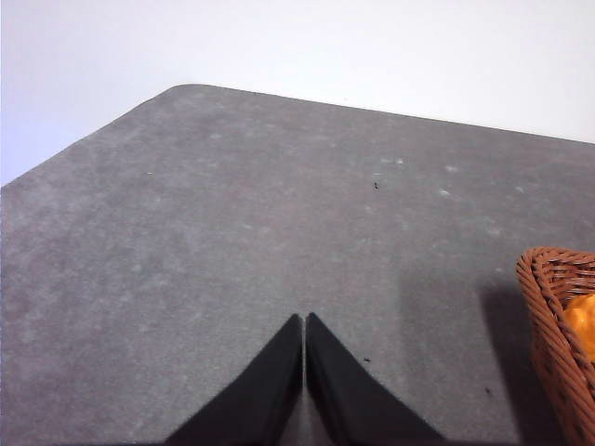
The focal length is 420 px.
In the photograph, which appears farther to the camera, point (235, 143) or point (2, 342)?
point (235, 143)

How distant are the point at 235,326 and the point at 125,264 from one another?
108 mm

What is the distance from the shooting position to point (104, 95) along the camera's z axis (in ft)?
2.535

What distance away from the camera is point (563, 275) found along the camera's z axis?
284 millimetres

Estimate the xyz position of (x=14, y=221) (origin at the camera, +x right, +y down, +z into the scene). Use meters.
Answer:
(-0.247, -0.001, 0.355)

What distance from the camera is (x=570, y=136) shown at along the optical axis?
71.0cm

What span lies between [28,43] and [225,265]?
67.7 centimetres

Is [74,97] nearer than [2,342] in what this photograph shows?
No

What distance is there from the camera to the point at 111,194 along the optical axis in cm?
40.9

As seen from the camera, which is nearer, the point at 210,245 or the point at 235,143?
the point at 210,245

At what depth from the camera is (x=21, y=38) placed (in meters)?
0.732

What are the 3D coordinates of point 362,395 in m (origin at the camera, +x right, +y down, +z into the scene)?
(0.010, 0.033, 0.082)

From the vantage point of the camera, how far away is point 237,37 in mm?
699

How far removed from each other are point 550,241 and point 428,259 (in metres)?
0.146

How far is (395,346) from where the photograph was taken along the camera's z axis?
0.286m

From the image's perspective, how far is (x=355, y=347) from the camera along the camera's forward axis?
0.281 metres

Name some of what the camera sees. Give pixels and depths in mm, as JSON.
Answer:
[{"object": "basket", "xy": [558, 334], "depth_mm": 217}]

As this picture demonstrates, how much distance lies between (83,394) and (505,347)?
0.880 feet
